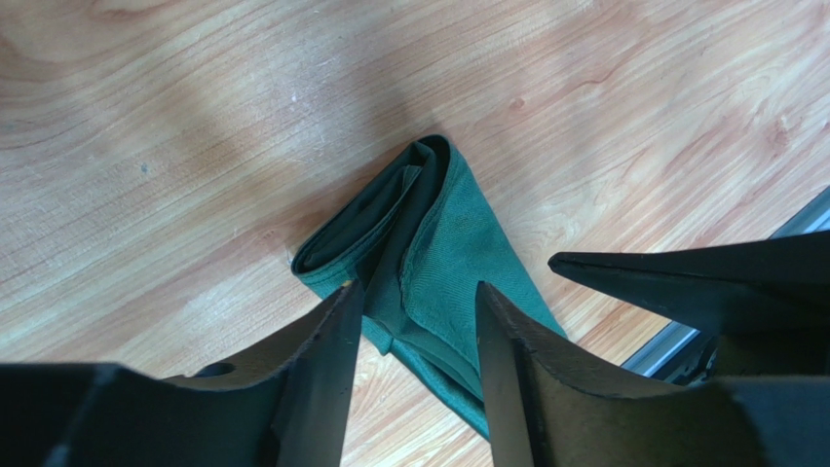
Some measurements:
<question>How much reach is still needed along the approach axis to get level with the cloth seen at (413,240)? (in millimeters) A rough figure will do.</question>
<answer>roughly 31 millimeters</answer>
